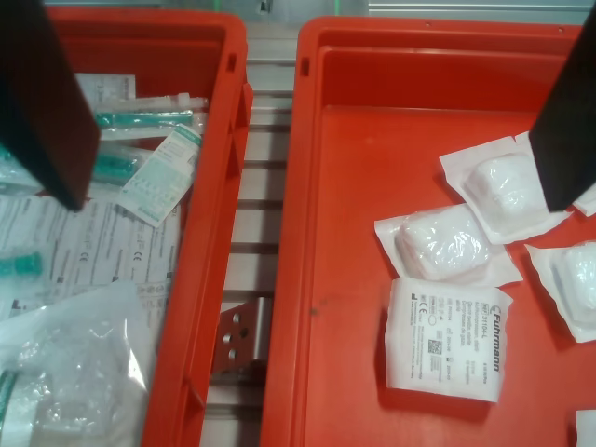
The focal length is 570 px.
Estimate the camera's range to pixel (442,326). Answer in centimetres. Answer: 35.7 cm, roughly.
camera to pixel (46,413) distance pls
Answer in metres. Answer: About 0.327 m.
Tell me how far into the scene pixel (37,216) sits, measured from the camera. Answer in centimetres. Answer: Its depth is about 42.2 cm.
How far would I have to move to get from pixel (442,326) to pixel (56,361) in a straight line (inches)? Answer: Around 9.4 in, point to point.
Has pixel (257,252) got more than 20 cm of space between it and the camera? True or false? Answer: true
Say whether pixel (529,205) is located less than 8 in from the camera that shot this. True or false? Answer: false
